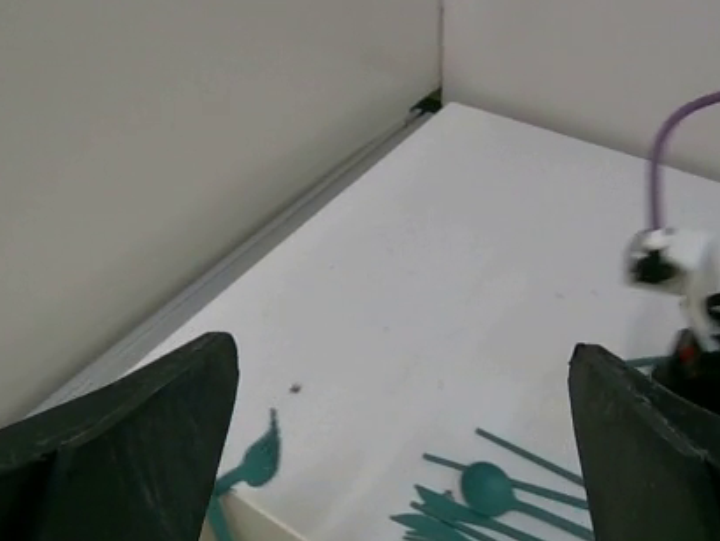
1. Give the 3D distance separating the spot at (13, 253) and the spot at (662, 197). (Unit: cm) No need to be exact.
approx. 68 cm
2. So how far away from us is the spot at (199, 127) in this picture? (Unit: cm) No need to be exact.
approx. 69 cm
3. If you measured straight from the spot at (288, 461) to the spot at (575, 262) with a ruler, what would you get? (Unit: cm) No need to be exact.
approx. 37 cm
